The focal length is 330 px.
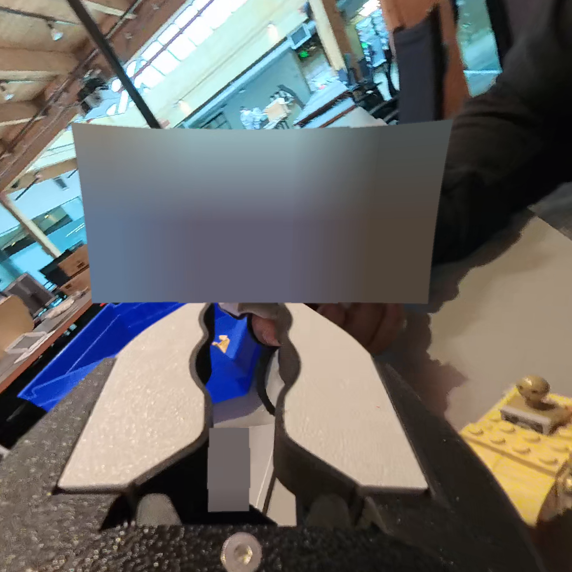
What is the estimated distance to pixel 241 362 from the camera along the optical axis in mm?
298

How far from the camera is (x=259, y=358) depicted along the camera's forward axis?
0.361 m

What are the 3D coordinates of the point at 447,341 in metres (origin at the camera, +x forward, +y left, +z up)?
(0.263, -0.118, -0.047)

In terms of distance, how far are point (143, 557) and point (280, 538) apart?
20 mm

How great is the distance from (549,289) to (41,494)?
31.3cm

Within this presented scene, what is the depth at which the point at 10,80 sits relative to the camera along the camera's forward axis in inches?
179.39

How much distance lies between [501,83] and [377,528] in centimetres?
39.6

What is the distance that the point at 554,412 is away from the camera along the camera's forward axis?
13.8 centimetres

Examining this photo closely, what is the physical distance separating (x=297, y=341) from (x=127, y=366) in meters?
0.049

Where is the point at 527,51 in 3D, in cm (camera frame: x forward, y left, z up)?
(31.3, -18.2, 17.5)

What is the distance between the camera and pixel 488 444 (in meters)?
0.137

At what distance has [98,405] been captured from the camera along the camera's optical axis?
7.0cm

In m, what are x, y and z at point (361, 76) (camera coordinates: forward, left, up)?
(4.749, -0.863, 2.535)

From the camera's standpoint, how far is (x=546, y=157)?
0.326m

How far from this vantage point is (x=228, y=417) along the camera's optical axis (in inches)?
11.80

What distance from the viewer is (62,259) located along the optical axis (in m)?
2.698

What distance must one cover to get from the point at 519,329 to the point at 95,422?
0.265m
